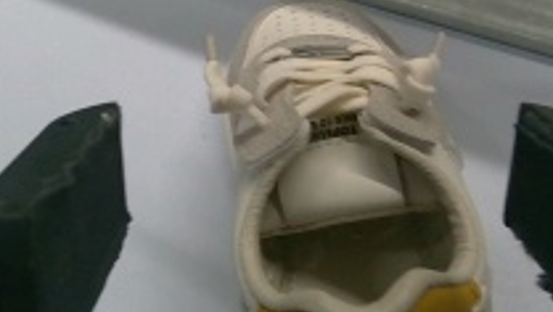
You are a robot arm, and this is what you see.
### Tell me: the point at (189, 159) or the point at (149, 310), which is nearer the camera? Answer in a sentence.
Pretty sure it's the point at (149, 310).

### how far is the point at (488, 226) from the point at (511, 11) in real life
Round it. Tell me briefly.
Somewhere around 0.11m.

### how far the point at (107, 308) from the point at (189, 159)
Round it. Tell me briefly.
Roughly 0.06m.

### the depth at the point at (474, 170)? Round it. Answer in a sentence.
I'd say 0.21m.

